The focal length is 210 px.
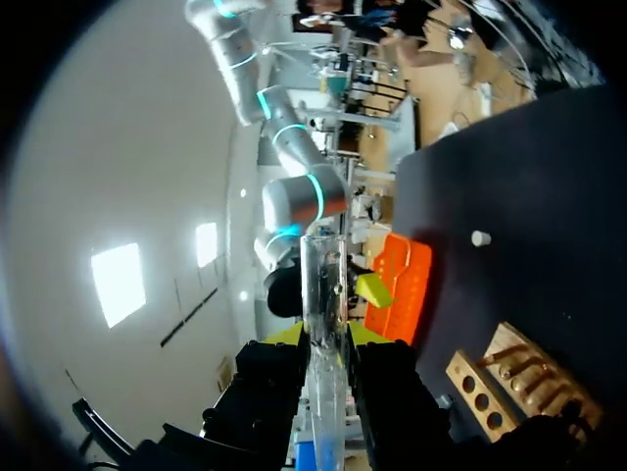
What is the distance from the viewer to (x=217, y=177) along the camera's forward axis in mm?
3016

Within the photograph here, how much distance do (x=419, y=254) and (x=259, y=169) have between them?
536.2cm

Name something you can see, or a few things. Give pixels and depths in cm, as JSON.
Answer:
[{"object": "test tube", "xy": [322, 285], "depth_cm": 9.6}]

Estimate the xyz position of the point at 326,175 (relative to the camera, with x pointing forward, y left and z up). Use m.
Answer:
(0.402, -0.006, 0.141)

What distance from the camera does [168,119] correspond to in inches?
57.21

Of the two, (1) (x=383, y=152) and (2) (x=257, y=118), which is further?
(1) (x=383, y=152)

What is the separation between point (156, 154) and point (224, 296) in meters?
2.90

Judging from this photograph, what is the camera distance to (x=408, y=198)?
0.54 metres

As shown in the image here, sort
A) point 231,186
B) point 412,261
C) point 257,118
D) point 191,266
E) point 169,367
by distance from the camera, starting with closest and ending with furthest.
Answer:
point 412,261, point 257,118, point 169,367, point 191,266, point 231,186

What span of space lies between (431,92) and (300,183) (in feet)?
6.43

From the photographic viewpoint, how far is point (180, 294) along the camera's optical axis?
6.996 feet

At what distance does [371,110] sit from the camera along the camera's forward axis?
327.4cm

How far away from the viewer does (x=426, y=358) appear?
1.190 ft

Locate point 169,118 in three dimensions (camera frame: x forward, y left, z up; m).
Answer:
(1.475, 1.677, 1.385)

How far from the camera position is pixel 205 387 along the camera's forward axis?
2.37 metres

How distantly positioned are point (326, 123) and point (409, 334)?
4.08 metres

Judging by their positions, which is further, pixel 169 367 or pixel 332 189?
pixel 169 367

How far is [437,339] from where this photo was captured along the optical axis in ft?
1.12
